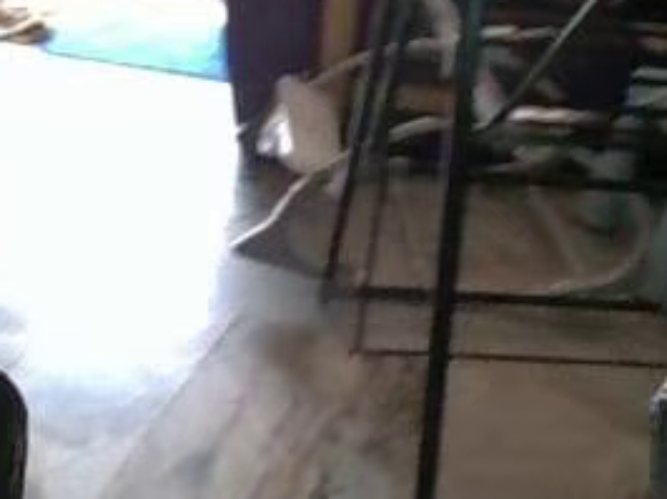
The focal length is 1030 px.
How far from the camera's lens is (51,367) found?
1.302 m

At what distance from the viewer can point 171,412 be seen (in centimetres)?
125.6

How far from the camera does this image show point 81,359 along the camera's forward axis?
52.16 inches

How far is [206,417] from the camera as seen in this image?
1.255 meters

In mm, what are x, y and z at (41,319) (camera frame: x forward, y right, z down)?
(1392, -405, 98)

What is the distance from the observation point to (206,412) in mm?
1264

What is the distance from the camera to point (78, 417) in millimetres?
1224

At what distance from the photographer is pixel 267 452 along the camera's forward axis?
3.975 ft

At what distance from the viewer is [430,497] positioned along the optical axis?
0.778 meters

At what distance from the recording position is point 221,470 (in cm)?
117.6
